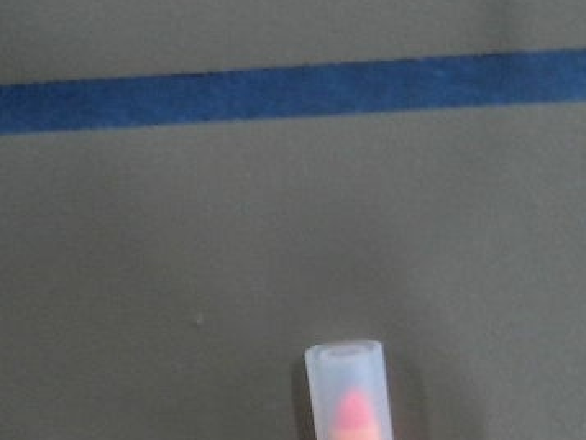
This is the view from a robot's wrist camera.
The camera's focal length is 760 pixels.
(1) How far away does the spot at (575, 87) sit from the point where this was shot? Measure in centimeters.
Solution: roughly 15.4 cm
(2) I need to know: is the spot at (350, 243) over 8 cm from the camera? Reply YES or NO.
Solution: YES
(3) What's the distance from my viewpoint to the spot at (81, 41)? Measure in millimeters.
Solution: roughly 158 mm
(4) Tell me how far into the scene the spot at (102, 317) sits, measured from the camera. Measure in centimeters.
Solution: roughly 16.2 cm
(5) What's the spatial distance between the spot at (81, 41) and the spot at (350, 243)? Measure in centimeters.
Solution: roughly 6.9 cm
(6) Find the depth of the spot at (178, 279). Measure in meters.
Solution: roughly 0.161 m
